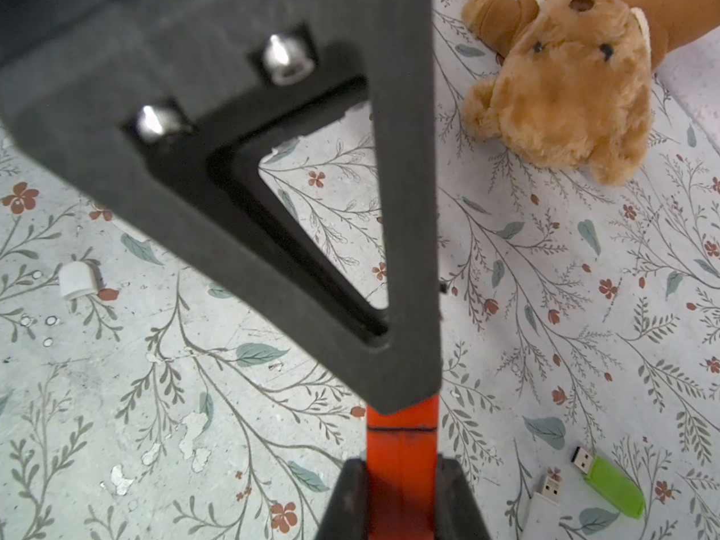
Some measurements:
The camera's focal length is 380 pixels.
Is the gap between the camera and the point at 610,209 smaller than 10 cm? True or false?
False.
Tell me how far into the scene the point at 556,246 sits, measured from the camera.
31.0 cm.
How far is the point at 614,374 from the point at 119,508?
33.7 cm.
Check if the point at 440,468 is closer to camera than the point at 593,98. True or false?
True.
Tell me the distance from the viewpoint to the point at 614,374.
28.1 cm.
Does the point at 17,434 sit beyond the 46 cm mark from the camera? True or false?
False.
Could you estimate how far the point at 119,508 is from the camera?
22.3 cm.
